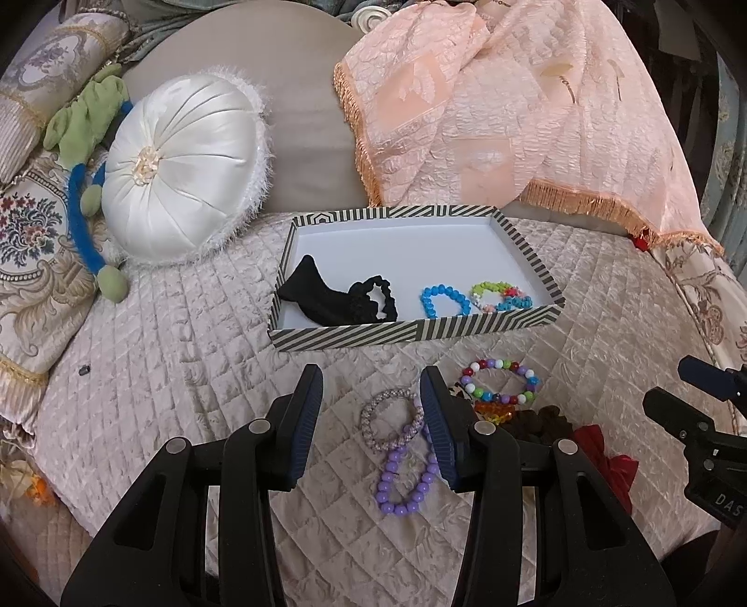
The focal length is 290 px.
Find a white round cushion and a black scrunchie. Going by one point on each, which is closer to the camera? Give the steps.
White round cushion: at (185, 182), depth ≈ 34.9 cm
Black scrunchie: at (327, 306), depth ≈ 28.6 cm
Compare the depths: 28.6 < 34.9
Closer: black scrunchie
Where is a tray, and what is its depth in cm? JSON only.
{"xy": [419, 247], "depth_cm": 40.1}
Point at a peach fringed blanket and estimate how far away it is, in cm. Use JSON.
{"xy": [535, 102], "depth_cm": 33.9}
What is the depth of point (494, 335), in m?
0.295
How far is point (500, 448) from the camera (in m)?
0.066
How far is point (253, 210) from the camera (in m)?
0.409
